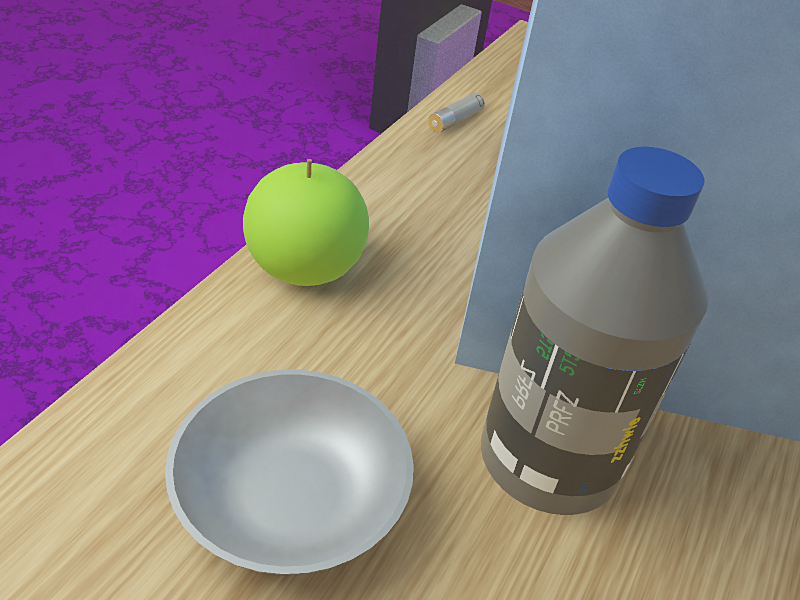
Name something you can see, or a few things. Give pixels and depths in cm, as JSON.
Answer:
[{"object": "battery", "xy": [456, 112], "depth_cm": 59.6}, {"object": "bowl", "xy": [289, 472], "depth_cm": 36.5}]

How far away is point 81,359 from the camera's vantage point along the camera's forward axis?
5.023ft

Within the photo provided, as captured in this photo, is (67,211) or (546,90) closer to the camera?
(546,90)

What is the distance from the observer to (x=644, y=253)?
288mm

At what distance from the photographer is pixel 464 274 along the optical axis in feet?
1.588

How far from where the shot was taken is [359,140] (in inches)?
86.06

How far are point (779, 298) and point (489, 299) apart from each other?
0.129 m

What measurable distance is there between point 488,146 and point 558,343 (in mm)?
309

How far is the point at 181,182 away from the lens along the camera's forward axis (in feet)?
6.443

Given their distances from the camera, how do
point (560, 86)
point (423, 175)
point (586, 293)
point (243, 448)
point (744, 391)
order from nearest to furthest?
point (586, 293), point (560, 86), point (243, 448), point (744, 391), point (423, 175)

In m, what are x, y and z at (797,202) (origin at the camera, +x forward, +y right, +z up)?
(0.331, 0.160, 0.039)

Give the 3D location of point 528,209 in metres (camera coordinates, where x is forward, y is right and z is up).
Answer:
(0.359, 0.056, 0.039)

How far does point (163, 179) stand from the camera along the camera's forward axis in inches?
77.34

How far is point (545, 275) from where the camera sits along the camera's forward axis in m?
0.308

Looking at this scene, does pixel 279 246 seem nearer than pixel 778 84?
No

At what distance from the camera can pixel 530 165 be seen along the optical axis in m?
0.344

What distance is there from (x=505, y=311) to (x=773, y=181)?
13.2 cm

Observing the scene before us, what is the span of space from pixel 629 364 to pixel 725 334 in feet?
0.343
